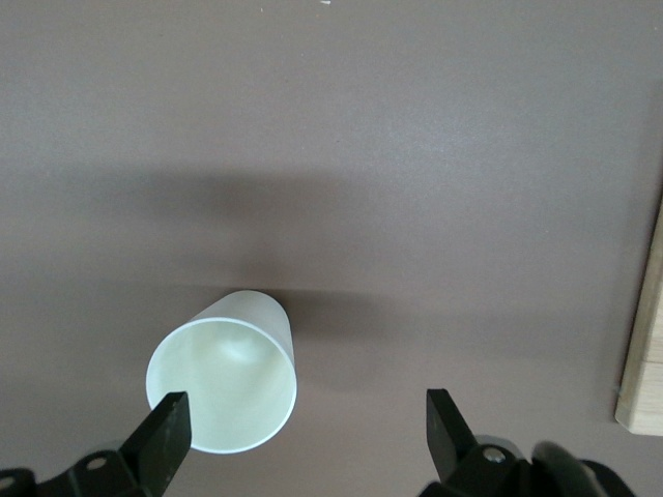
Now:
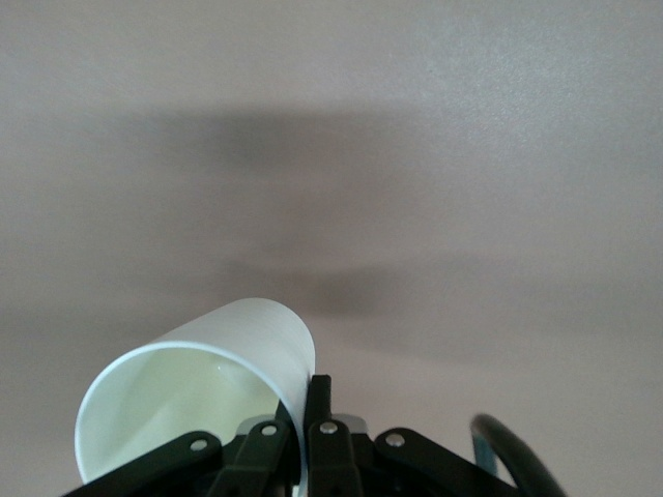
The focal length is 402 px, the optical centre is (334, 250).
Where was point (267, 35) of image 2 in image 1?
[203, 108]
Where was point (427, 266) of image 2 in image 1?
[338, 303]
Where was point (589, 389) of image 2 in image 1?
[481, 413]
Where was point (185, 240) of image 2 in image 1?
[123, 279]
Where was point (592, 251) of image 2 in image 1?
[472, 290]
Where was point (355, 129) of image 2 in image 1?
[276, 187]
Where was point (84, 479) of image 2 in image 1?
moved
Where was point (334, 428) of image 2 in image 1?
on the gripper
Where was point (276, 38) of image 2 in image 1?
[210, 111]
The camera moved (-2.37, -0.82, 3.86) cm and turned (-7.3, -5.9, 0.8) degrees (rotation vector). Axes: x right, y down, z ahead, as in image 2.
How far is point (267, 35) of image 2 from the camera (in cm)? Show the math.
Match in image 1: (203, 108)
Lens distortion: small
Corrected for the turn = (203, 108) rotated by (7.3, 5.9, -0.8) degrees = (239, 54)
Shift in x = 239 − 267 = -28 px
Pixels from centre = 239 − 334 = -95 px
Depth = (focal length × move right − pixels from centre × move ahead) / shift = (402 × (-2.37) − (-95) × 3.86) / (-28) = (-952.74 − (-366.7)) / (-28) = -586.04 / (-28) = 20.9 cm
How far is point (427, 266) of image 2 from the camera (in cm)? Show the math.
Match in image 1: (338, 303)
Lens distortion: small
Corrected for the turn = (338, 303) rotated by (7.3, 5.9, -0.8) degrees = (380, 251)
Shift in x = 380 − 427 = -47 px
Pixels from centre = 380 − 334 = 46 px
Depth = (focal length × move right − pixels from centre × move ahead) / shift = (402 × (-2.37) − 46 × 3.86) / (-47) = (-952.74 − 177.56) / (-47) = -1130.3 / (-47) = 24.0 cm
